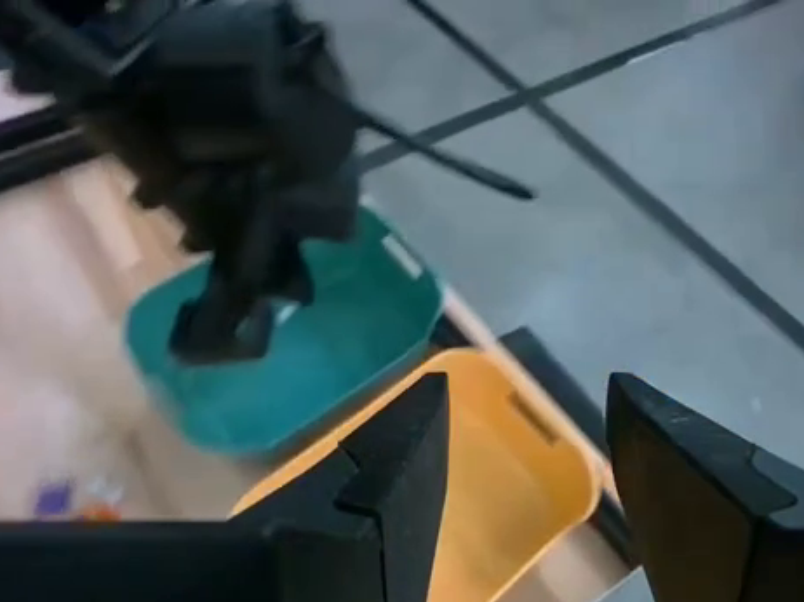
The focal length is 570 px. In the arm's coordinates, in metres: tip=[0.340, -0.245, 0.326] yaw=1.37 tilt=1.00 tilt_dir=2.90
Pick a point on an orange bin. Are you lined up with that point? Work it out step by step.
Orange bin: pixel (517, 505)
Where the gripper would land, going straight down: below the image
Gap right in the image: about 0.033 m
Gap up in the image: about 0.082 m
Image right, in the arm's axes = (cos(yaw), sin(yaw)) = (cos(1.37), sin(1.37)) = (0.199, 0.980)
Image up, in the arm's axes = (-sin(yaw), cos(yaw)) = (-0.980, 0.199)
Move = gap right * image right + gap up * image up = 0.033 * (0.199, 0.980) + 0.082 * (-0.980, 0.199) = (-0.074, 0.049) m
New position = tip + move = (0.340, -0.245) + (-0.074, 0.049) = (0.266, -0.196) m
Distance to move = sqrt((-0.074)^2 + 0.049^2) = 0.089 m
Lined up (within 0.02 m)? 0.089 >= 0.02, so no
